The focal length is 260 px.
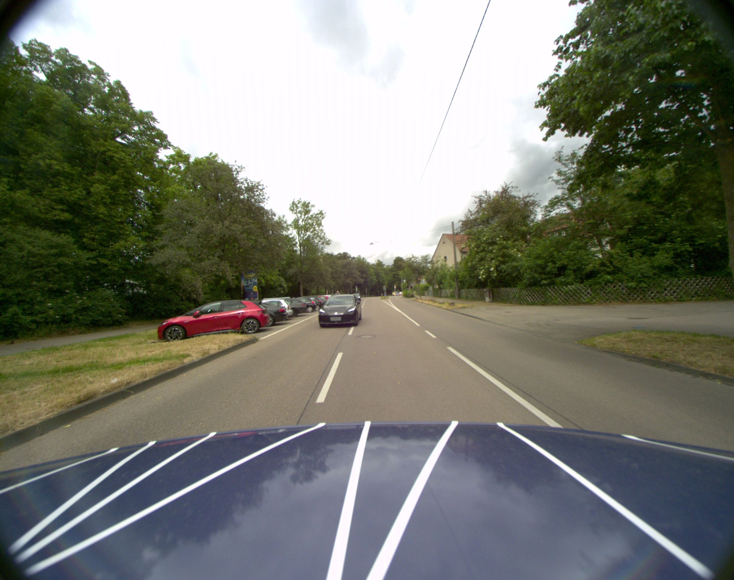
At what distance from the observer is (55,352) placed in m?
8.92

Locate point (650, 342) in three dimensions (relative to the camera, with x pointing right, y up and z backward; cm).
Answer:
(690, -120, -629)

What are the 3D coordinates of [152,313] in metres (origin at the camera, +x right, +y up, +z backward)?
(-15.01, -1.43, -17.91)

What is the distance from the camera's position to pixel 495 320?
41.5ft

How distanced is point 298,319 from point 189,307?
36.4ft

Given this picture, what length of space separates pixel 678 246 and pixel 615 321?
24.2 ft

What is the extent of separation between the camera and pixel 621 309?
1263cm

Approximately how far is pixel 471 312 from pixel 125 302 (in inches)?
864

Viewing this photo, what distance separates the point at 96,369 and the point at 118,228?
46.4 feet

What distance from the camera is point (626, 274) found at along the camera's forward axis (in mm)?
13752

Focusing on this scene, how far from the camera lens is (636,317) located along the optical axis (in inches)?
400

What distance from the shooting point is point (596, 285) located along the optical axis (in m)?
14.4

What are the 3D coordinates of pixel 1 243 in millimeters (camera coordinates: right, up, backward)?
(-15479, 2090, -10880)

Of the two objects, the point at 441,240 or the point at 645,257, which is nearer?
the point at 645,257

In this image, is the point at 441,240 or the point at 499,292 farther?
the point at 441,240

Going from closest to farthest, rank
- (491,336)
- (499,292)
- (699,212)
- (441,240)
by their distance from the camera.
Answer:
(699,212)
(491,336)
(499,292)
(441,240)

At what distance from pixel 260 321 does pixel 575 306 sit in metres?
17.1

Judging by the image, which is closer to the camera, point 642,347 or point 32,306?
point 642,347

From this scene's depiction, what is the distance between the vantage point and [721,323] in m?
8.11

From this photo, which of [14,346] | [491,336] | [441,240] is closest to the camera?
[491,336]

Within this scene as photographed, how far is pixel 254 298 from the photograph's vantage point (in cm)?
2247

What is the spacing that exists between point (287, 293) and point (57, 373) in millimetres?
38161

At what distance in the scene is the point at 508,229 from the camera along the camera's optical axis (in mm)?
19898
